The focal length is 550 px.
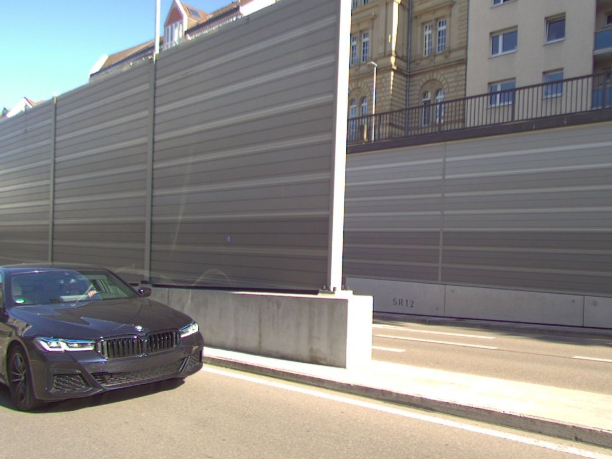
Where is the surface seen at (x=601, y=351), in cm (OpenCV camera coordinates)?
(552, 222, 961)

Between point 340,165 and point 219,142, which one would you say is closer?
point 340,165

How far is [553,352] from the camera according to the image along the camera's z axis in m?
9.43

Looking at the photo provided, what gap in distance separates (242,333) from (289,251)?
141 centimetres

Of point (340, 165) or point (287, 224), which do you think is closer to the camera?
point (340, 165)

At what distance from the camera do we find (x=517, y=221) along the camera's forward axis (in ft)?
45.7

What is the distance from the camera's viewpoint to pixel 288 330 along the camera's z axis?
287 inches

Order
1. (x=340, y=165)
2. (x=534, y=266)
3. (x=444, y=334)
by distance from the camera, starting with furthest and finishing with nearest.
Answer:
(x=534, y=266)
(x=444, y=334)
(x=340, y=165)

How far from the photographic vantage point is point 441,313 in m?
15.5

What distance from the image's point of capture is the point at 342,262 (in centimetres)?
706

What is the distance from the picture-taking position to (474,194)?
15.0 metres

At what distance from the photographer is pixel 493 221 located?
47.4 feet

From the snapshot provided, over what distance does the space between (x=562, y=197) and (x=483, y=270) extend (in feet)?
9.28

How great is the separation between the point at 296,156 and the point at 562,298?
8.73m

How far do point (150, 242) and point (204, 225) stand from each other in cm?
175

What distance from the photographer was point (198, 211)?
9399 millimetres

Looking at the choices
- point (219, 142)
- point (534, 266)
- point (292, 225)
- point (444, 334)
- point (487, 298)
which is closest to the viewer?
point (292, 225)

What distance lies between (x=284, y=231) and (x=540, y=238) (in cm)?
846

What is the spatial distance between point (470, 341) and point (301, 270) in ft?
17.5

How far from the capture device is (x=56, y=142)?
14.3m

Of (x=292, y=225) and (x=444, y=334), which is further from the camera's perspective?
(x=444, y=334)

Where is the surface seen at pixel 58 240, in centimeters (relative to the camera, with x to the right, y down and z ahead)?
(-598, 27, 1399)

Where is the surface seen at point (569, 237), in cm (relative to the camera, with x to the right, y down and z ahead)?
(651, 20, 1288)
